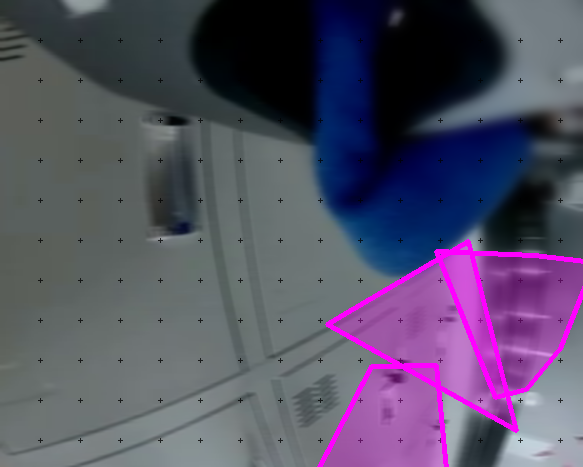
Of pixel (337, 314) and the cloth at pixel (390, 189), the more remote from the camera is pixel (337, 314).
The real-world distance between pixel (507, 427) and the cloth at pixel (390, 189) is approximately 115 cm.
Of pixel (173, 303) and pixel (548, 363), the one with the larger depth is pixel (548, 363).
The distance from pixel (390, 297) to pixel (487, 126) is 36 cm.
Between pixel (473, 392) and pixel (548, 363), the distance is 30 cm.
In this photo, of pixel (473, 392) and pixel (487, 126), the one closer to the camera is pixel (487, 126).
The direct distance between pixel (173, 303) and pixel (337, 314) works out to 20 cm.
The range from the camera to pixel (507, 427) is 46 cm.
